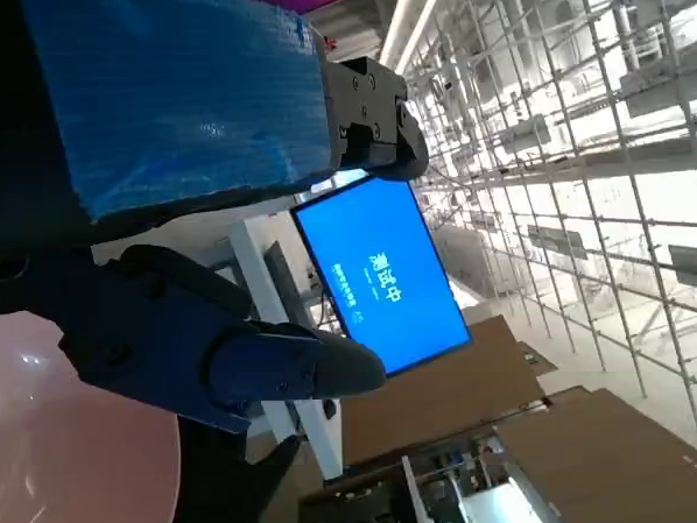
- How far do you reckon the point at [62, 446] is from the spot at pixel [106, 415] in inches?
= 1.3
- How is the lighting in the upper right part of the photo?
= Very bright and overexposed
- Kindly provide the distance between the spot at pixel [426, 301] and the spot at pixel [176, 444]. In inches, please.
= 39.8
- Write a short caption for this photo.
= A tilted view from a robot's gripper shows a lit screen in a room with a metal grid.
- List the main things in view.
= Gripper fingers, blue screen, metal grid, brown panels, pink rounded object
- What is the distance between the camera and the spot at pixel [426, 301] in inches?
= 51.0
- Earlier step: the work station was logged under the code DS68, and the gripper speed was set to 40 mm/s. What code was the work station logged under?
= The work station was logged under the code DS68.
